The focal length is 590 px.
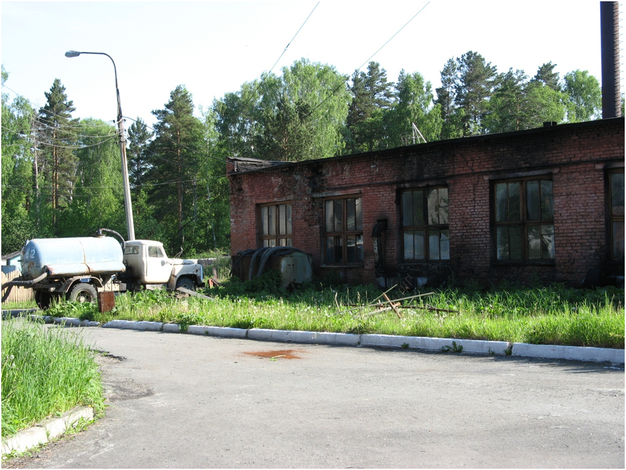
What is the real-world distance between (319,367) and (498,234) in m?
8.28

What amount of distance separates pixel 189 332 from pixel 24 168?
150 ft

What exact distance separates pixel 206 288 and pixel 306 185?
14.4ft

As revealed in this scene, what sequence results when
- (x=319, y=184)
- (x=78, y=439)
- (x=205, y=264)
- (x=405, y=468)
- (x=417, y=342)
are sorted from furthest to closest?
(x=205, y=264)
(x=319, y=184)
(x=417, y=342)
(x=78, y=439)
(x=405, y=468)

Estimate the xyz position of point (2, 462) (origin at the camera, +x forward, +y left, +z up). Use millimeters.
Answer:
(4484, 2350, -1718)

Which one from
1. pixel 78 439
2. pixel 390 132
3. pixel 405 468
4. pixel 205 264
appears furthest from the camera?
pixel 390 132

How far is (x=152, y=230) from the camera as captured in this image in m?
49.7

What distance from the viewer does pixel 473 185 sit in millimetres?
14828

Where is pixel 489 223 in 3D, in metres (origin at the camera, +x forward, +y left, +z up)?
(14.59, -4.34, 0.28)

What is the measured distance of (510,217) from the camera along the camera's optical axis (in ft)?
47.4

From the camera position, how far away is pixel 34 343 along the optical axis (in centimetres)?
619

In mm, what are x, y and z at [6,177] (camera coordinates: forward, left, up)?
(44469, 22969, 4320)

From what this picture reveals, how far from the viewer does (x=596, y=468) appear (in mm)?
3891

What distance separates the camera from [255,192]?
65.4 feet

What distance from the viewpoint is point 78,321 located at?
15406mm

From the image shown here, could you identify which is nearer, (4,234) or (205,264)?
(205,264)

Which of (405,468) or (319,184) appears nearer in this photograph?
(405,468)

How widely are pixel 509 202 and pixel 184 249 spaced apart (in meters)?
40.3

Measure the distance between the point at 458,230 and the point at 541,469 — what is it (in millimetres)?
11525

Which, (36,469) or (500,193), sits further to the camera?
(500,193)

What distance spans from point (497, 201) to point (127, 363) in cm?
972

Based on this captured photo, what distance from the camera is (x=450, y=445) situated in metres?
4.46

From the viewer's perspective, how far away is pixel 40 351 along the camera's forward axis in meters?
6.00
